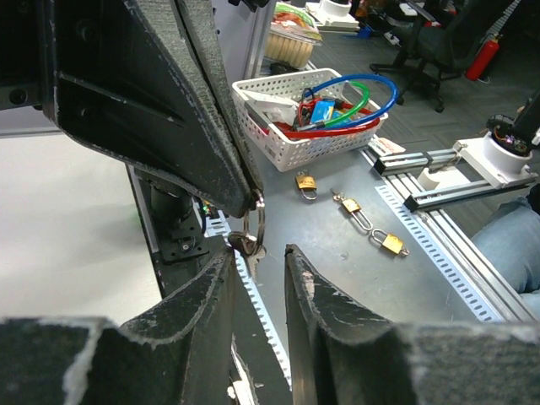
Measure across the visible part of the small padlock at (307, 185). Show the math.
Physical size ≈ 6.4 cm
Endpoints: (300, 171), (314, 199)
Size in the image = √((314 - 300)² + (199 - 171)²) = 31 px
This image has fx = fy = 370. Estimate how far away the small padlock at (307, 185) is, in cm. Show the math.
Depth = focal length × physical size / size in the image = 370 × 6.4 / 31 = 76.4 cm
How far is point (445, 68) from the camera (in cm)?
279.1
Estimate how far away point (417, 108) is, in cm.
291.7
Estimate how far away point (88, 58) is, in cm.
12.9
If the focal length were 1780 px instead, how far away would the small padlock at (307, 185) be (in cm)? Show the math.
Depth = focal length × physical size / size in the image = 1780 × 6.4 / 31 = 367.5 cm
